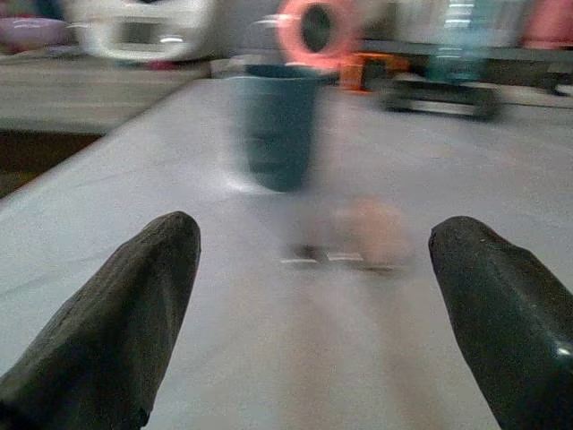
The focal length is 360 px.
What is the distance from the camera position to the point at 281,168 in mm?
278

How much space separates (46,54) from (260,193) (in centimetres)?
93.4

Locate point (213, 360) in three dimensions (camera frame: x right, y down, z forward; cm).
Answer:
(-2.9, 6.3, 15.1)

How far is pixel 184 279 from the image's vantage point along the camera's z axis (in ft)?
0.292

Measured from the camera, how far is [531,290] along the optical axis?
0.065 metres

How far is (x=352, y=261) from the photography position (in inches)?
8.39

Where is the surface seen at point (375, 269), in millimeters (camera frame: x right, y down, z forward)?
(53, 33, 207)

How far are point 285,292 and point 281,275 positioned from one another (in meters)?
0.014

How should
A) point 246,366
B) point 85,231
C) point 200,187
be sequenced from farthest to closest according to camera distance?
1. point 200,187
2. point 85,231
3. point 246,366

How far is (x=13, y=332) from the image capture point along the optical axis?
16.3 cm

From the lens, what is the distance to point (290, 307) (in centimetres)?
18.1

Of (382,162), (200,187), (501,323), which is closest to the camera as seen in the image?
(501,323)

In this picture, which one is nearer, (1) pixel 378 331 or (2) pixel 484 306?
(2) pixel 484 306

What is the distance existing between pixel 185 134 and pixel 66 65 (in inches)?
25.90

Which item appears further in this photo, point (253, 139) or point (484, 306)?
point (253, 139)

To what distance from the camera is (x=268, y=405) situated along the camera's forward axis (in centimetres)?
13.5

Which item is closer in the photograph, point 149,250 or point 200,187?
point 149,250

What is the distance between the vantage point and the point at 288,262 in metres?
0.211

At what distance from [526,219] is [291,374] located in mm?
227

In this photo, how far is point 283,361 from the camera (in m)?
0.152

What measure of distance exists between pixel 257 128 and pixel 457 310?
20.4 centimetres

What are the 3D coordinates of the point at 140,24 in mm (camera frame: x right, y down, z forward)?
(-329, -429, 824)

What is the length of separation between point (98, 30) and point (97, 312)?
0.971 meters
